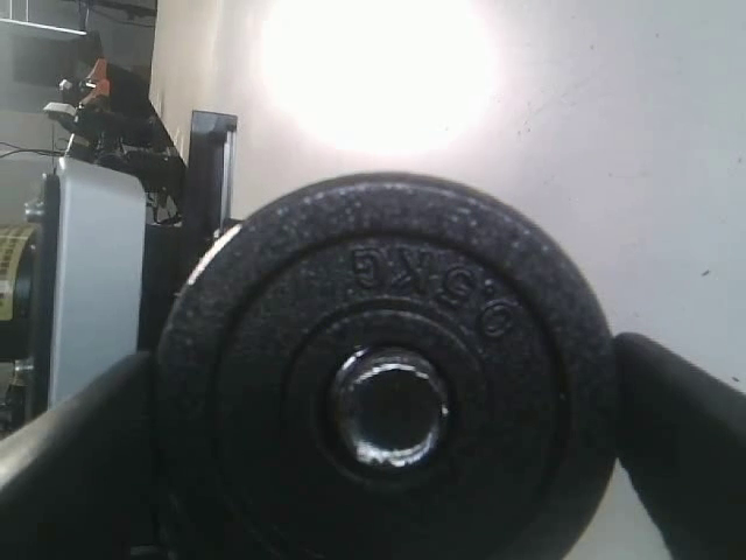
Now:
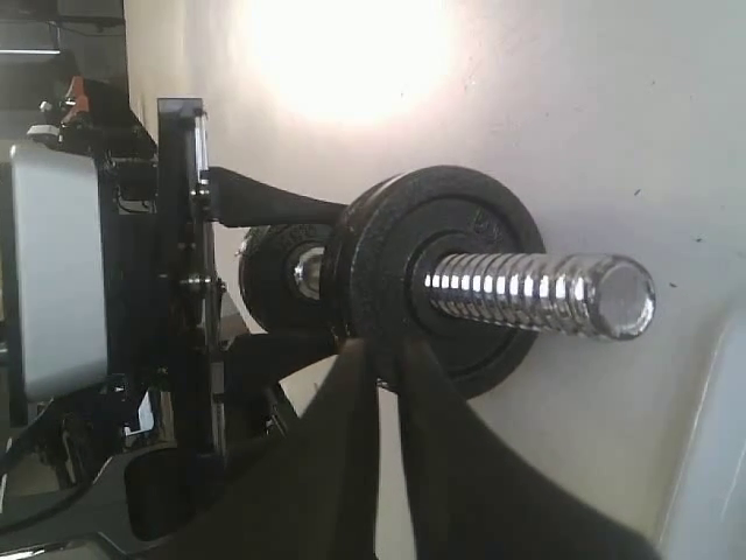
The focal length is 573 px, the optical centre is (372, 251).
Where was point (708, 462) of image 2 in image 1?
out of view
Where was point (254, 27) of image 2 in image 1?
[293, 39]
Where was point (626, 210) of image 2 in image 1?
[691, 288]
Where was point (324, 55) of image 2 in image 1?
[365, 77]
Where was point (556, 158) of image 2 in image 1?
[615, 220]
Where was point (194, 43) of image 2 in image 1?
[225, 47]
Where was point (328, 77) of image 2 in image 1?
[365, 100]
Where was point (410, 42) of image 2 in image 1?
[462, 77]
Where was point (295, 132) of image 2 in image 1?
[322, 150]
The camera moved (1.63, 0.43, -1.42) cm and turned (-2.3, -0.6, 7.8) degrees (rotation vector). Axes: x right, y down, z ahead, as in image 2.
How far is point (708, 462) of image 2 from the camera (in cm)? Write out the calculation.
Same point in image 1: out of view, so can't triangulate
Estimated depth ≈ 17.0 cm
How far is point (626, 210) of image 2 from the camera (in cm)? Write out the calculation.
Same point in image 1: (691, 288)
Lens distortion: small
With the camera's turn undone = (691, 288) rotated by (2.3, 0.6, -7.8) degrees = (699, 221)
Shift in x = 699 - 626 = 73 px
Pixels from centre = 699 - 372 = 327 px
Depth = (focal length * move right - pixels from centre * move ahead) / shift = (573 * 1.63 - 327 * (-1.42)) / 73 = (933.99 - (-464.34)) / 73 = 1398.33 / 73 = 19.2 cm
